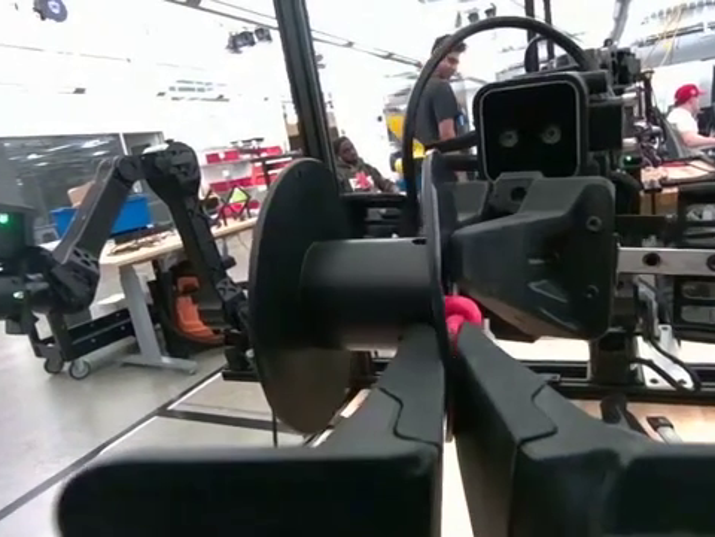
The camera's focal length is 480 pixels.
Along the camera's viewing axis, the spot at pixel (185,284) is 10.8 feet out.
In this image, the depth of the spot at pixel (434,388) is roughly 0.2 feet.
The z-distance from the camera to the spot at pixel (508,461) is 0.2 feet.
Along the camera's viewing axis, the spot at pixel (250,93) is 17.6 feet out.
